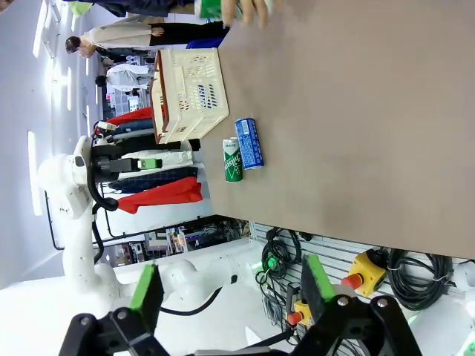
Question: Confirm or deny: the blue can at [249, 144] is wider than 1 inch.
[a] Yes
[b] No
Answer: a

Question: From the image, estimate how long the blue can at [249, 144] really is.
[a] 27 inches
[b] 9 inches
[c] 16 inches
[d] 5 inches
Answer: d

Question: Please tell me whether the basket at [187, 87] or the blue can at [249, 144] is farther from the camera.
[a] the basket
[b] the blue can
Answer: a

